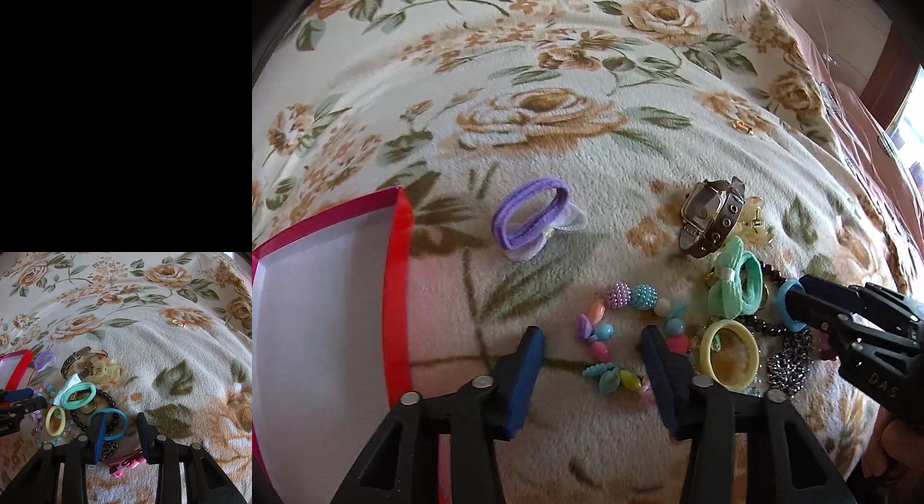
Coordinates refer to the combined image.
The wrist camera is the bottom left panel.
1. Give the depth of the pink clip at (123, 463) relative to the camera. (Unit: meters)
0.086m.
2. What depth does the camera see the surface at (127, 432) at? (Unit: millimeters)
113mm.
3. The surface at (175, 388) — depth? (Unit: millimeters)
134mm.
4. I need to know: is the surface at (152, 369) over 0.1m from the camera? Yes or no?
Yes.
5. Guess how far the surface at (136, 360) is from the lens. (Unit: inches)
6.5in.
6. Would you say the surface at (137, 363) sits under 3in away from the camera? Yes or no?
No.
